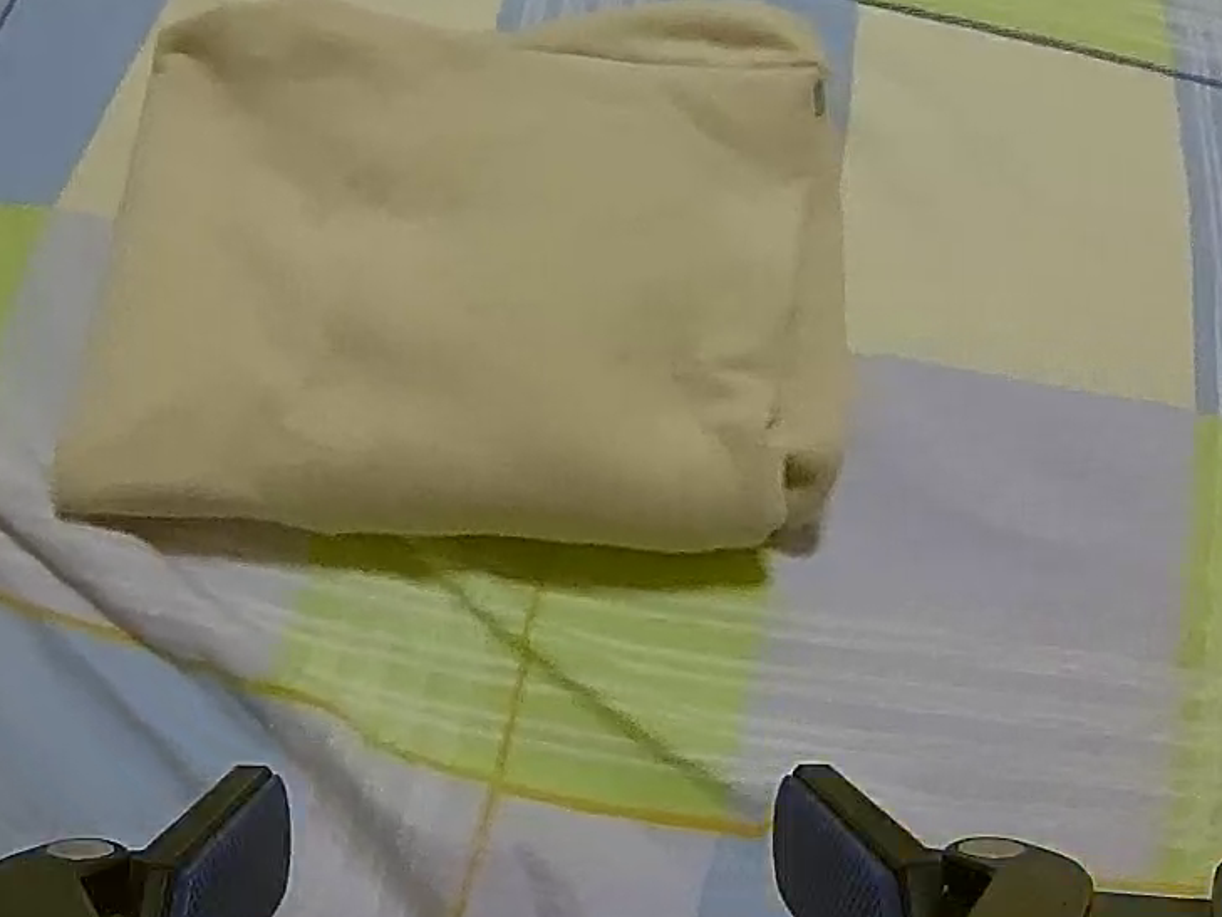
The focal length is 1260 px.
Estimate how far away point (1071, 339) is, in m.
0.422
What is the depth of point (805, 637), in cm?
38.6
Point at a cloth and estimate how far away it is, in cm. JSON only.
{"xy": [527, 287], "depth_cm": 37.8}
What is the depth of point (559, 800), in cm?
37.1
